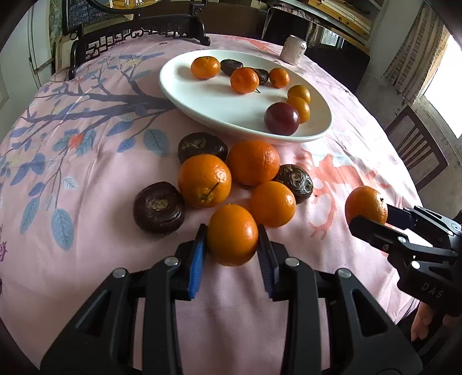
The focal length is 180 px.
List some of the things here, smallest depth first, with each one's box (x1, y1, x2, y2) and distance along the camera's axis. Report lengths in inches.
- dark brown dried fruit: [133, 181, 185, 235]; 4.6 in
- dark brown dried fruit: [273, 164, 313, 204]; 6.0 in
- dark brown dried fruit: [178, 132, 228, 164]; 6.1 in
- white oval plate: [159, 50, 332, 144]; 8.3 in
- dark brown dried fruit: [220, 59, 243, 76]; 9.8 in
- dark brown dried fruit: [252, 68, 269, 85]; 9.9 in
- drink can: [280, 35, 307, 65]; 14.6 in

